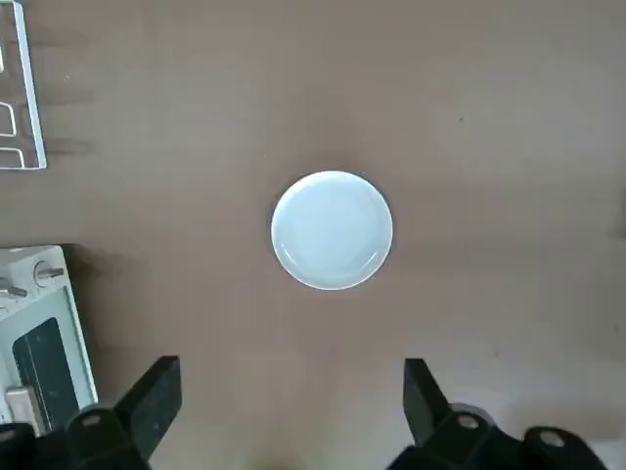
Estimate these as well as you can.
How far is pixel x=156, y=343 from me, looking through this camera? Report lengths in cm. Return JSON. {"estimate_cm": 64.8}
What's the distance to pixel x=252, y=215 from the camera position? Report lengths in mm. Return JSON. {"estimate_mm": 599}
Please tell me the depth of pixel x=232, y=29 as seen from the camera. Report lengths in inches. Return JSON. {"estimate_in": 21.2}
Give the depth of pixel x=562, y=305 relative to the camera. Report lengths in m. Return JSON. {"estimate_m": 0.634}
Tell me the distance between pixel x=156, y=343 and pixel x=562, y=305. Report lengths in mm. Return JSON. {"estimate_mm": 693}
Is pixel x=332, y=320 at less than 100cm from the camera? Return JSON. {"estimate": true}
